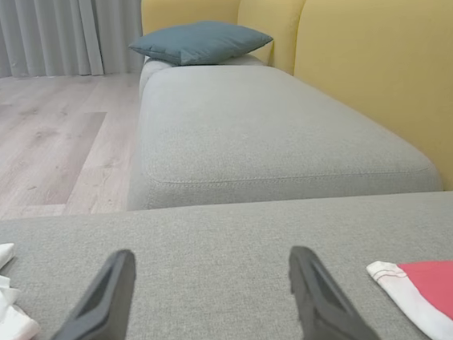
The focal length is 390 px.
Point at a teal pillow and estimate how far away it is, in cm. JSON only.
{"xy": [208, 42], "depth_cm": 164.0}
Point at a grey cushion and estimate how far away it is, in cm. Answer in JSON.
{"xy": [251, 138], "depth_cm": 73.8}
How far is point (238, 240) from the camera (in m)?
0.400
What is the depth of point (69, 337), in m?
0.075
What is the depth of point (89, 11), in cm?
330.9
